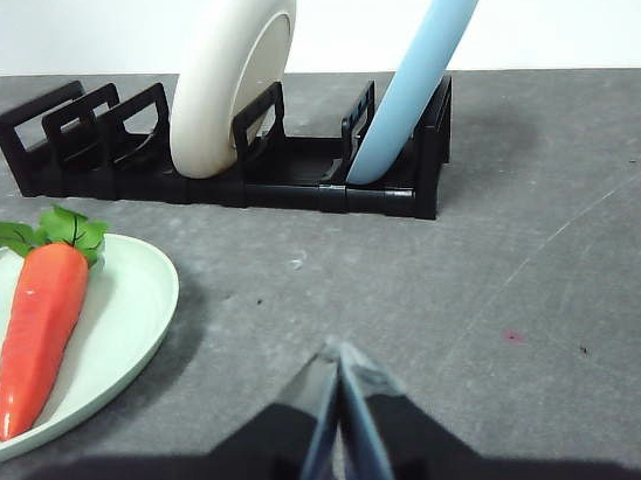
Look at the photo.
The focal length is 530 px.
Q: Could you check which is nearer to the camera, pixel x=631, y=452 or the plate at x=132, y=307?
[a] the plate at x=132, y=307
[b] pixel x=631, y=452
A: [b]
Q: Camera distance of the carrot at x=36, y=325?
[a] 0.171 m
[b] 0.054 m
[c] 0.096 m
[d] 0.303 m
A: [d]
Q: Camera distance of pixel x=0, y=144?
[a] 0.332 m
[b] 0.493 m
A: [b]
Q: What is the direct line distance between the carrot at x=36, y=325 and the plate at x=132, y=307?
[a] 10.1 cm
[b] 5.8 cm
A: [b]
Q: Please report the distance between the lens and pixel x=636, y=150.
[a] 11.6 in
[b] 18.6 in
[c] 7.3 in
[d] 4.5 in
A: [b]
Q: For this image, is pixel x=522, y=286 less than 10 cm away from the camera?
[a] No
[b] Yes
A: [a]
